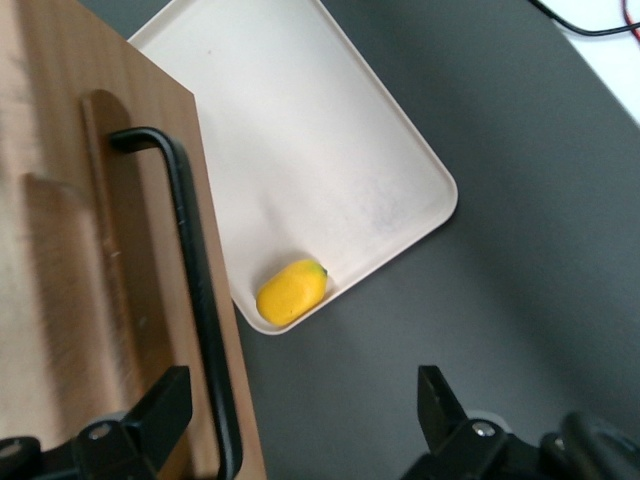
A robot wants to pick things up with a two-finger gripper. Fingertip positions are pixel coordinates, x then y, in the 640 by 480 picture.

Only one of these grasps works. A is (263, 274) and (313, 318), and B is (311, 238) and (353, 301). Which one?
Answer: A

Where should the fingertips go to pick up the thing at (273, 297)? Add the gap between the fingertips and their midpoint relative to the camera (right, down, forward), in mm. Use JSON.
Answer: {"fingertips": [[276, 263], [315, 316]], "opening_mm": 70, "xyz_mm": [-31, 53, 412]}

